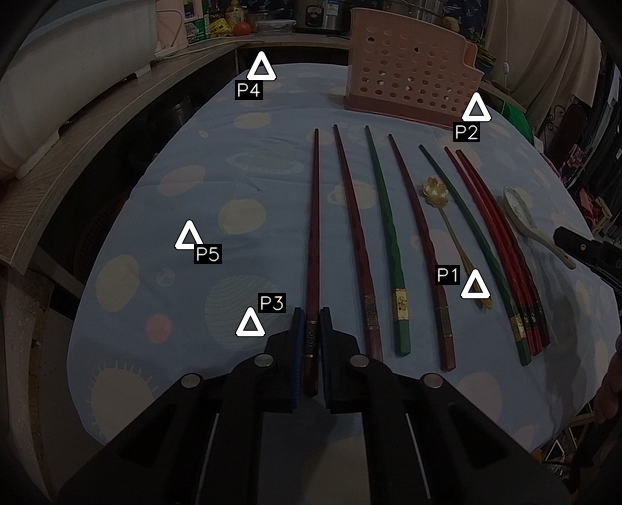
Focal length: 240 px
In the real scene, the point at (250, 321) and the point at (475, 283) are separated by fifteen centimetres, point to point.
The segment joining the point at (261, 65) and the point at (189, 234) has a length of eighty-four centimetres.
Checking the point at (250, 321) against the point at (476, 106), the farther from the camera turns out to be the point at (476, 106).
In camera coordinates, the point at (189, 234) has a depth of sixteen centimetres.
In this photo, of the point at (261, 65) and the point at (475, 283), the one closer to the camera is the point at (475, 283).
